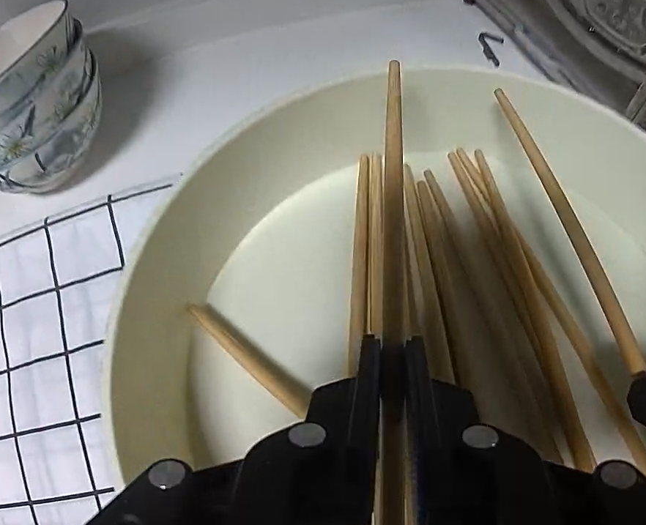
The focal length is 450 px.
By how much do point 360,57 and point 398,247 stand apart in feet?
0.80

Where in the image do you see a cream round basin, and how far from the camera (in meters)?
(150, 273), 0.165 meters

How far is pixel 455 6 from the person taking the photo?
1.203 feet

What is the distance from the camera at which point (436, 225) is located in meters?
0.22

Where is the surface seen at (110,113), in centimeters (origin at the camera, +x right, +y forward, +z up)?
(-17.0, 30.9, 11.2)

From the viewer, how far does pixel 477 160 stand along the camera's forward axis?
238mm

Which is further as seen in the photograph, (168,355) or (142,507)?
(168,355)

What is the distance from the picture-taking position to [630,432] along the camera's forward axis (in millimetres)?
166

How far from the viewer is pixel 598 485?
59 millimetres

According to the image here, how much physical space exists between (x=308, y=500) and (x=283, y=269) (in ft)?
0.50

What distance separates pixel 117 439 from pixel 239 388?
2.78 inches

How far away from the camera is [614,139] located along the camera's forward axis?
0.20 m

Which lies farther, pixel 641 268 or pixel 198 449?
pixel 641 268

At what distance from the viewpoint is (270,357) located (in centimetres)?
19.8

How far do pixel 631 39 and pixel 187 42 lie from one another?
34.5 cm

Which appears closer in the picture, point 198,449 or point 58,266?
point 198,449

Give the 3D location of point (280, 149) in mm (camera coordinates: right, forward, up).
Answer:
(-21, 206, 53)

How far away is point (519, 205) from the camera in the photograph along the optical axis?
0.23m
